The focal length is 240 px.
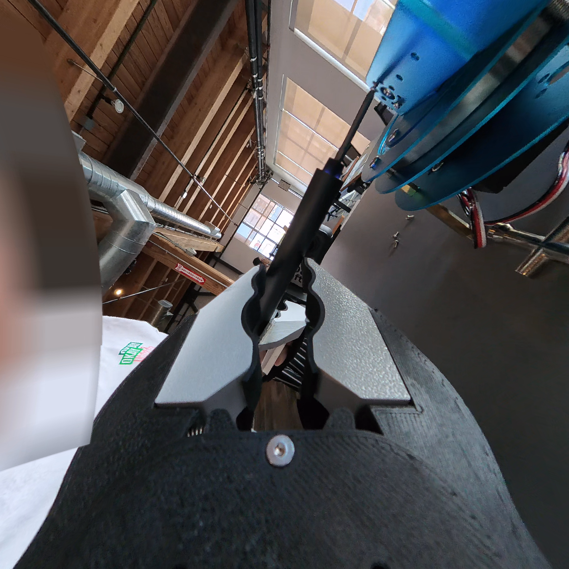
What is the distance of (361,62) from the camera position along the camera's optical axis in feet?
12.648

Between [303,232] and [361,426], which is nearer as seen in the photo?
[361,426]

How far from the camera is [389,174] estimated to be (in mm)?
127

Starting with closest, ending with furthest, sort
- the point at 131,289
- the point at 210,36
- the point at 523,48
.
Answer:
the point at 523,48, the point at 210,36, the point at 131,289

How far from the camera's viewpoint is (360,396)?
0.211 ft

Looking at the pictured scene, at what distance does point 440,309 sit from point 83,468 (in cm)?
15.9

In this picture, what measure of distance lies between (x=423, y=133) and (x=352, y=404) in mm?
95

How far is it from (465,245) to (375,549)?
0.159 m

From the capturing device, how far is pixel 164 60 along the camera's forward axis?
9.344 ft

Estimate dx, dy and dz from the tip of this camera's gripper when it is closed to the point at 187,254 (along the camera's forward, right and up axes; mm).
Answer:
(3242, -1375, 415)

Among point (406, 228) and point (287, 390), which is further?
point (287, 390)

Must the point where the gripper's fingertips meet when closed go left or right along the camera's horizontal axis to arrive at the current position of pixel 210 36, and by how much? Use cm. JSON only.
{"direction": "left", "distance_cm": 88.2}

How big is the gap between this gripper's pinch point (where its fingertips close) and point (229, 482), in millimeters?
119

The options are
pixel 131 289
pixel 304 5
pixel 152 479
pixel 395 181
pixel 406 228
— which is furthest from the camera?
pixel 131 289

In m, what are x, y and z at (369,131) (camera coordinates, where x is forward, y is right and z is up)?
(4.921, 1.744, 3.149)

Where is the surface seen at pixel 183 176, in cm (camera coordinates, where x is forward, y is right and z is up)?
(465.3, -196.7, 209.9)

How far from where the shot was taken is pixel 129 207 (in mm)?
2465

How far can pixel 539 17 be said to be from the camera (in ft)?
0.216

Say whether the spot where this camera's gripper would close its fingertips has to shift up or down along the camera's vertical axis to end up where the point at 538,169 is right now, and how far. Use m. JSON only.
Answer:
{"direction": "up", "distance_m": 0.048}

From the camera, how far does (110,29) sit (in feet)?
6.173

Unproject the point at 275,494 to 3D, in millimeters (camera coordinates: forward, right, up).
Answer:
(44, -2, -39)

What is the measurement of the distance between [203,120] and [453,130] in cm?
482.2

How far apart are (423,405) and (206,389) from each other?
0.190 ft

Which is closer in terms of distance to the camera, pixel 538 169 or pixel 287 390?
pixel 538 169

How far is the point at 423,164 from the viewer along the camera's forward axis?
99 mm

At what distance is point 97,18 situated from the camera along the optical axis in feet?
6.047

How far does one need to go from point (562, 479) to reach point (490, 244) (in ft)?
0.340
